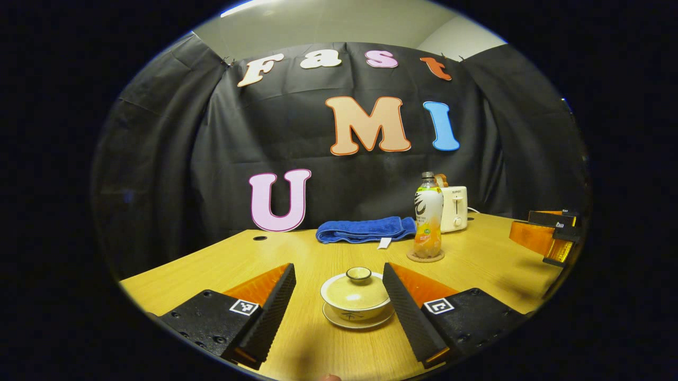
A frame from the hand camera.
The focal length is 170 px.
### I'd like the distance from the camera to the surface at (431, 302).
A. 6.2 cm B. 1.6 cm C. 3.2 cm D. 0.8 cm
A. 6.2 cm

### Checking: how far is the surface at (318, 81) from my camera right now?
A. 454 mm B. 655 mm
B. 655 mm

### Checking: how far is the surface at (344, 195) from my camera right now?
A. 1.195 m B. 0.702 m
B. 0.702 m

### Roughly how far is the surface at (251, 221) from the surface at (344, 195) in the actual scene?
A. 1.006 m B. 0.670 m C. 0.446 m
C. 0.446 m

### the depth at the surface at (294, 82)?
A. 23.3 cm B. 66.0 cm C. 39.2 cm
B. 66.0 cm

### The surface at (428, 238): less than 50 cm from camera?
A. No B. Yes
B. Yes

